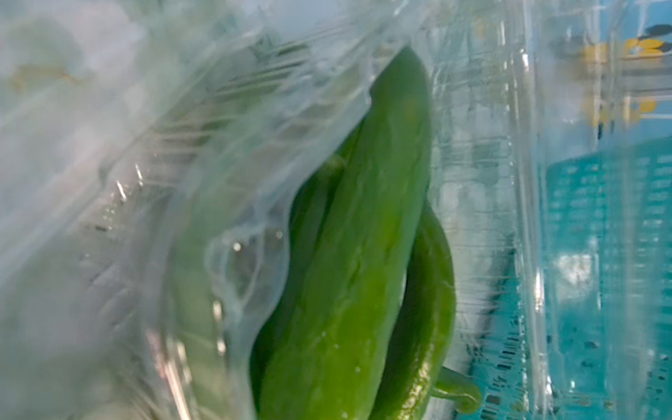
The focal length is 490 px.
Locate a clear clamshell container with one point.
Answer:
[162, 317]

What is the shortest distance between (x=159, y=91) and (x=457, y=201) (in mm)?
204

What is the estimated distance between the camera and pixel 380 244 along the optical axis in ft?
0.424

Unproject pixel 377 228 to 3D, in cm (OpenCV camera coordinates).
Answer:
(0.9, 0.5, 12.9)

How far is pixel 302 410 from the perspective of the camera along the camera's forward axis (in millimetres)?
111

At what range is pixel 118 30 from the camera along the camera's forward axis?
0.102m

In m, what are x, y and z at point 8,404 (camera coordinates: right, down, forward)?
(-0.064, 0.036, 0.083)

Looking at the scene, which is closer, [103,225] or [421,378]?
[103,225]

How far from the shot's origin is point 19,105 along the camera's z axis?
3.29 inches

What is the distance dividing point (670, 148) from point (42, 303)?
40.4cm

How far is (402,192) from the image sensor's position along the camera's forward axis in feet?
0.445

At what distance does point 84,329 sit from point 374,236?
0.072 meters

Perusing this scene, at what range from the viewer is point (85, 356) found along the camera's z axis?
98 mm

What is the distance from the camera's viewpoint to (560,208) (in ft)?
1.293

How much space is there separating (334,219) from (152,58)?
5.6 cm

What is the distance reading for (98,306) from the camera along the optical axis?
100mm
